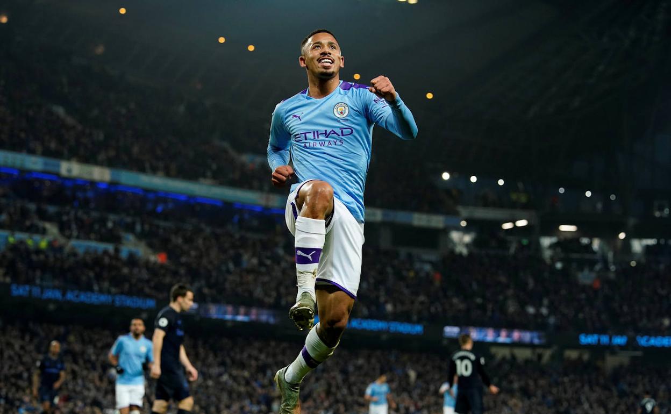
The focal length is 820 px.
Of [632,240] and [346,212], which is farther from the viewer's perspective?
[632,240]

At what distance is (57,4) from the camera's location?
138 ft

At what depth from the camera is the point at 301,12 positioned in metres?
38.8

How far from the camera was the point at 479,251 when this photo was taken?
50.7 m

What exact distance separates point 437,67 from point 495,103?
23.1 feet

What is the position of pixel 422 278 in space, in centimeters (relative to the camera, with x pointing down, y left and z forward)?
(390, -474, 4428)

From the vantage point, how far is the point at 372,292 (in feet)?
134

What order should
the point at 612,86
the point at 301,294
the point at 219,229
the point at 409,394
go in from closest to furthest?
the point at 301,294
the point at 409,394
the point at 219,229
the point at 612,86

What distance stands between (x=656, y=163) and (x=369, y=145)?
5455 cm

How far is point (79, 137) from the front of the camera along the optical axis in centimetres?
3856

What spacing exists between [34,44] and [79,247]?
12.8 metres

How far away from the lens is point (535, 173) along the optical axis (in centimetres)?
5616

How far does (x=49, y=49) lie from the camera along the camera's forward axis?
1666 inches

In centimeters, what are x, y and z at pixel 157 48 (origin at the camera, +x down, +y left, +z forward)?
(-897, 1010, 4622)

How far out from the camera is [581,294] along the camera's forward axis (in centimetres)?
4562

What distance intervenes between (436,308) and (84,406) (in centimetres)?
2157

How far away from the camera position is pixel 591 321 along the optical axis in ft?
143

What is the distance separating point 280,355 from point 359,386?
13.9 feet

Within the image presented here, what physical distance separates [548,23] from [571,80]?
28.0 ft

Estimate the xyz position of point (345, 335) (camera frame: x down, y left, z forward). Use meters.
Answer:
(6.49, -0.50, 41.31)

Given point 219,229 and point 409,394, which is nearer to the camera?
point 409,394

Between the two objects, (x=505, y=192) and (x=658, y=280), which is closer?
(x=658, y=280)

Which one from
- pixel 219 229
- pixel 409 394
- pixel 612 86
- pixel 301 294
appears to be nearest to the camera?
pixel 301 294
